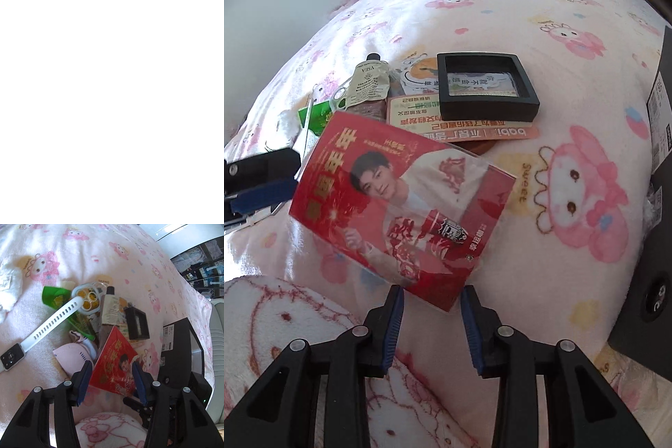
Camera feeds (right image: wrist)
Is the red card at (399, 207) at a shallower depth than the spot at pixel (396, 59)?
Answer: yes
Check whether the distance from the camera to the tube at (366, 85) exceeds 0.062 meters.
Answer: yes
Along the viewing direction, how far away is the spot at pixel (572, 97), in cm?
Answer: The camera is 12.5 centimeters from the spot at pixel (572, 97).
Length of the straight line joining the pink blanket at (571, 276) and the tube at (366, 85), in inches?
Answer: roughly 7.9 inches
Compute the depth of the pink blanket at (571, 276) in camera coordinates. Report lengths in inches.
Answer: I'd say 4.1 inches.
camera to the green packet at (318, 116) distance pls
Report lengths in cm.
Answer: Maybe 19.3 centimeters.
